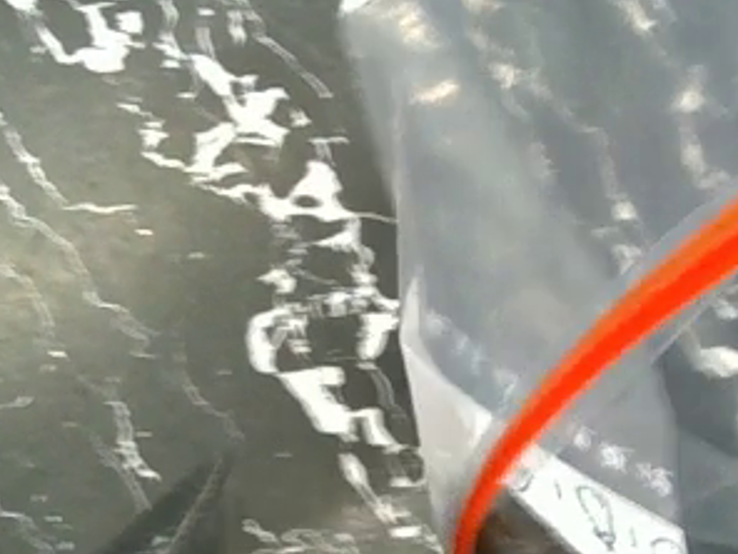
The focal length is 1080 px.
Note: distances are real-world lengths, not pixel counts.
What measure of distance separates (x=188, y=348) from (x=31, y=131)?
8.4 centimetres

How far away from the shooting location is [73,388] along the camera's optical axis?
13.13 inches

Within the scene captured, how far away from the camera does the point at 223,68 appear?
367mm

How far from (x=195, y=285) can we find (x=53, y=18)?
0.10m

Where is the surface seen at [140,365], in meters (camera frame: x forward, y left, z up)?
(0.342, 0.073, -0.028)

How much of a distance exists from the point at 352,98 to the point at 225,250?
7.2 cm

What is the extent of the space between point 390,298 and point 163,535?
0.866 feet

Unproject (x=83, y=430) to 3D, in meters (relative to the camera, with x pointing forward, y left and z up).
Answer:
(0.333, 0.089, -0.048)

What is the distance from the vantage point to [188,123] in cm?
36.0

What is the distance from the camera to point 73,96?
1.142 ft

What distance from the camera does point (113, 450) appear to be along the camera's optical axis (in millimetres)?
335

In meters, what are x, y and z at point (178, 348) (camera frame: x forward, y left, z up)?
(0.347, 0.062, -0.023)

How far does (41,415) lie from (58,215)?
0.06m

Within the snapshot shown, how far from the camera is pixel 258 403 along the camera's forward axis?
35.3cm

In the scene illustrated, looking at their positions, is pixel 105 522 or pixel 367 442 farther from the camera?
pixel 367 442

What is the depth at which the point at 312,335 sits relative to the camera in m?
0.36

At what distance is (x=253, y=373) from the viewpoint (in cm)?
35.4

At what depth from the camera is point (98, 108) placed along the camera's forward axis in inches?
13.80

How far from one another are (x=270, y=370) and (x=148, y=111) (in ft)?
0.31
